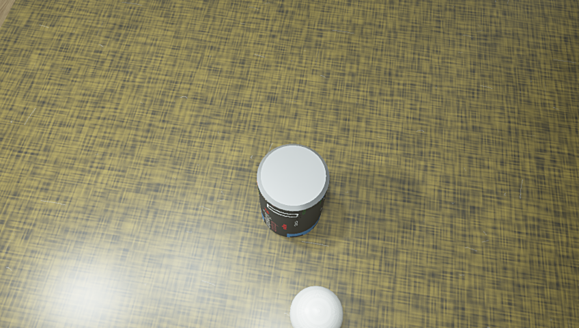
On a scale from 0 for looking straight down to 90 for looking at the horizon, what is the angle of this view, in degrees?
24 degrees.

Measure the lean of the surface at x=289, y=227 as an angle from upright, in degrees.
0 degrees.

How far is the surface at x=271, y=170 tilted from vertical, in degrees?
90 degrees.

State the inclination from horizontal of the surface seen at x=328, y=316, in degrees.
23 degrees.

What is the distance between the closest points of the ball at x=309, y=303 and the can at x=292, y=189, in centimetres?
6 centimetres.

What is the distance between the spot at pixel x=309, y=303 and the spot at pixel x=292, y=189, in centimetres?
12 centimetres.

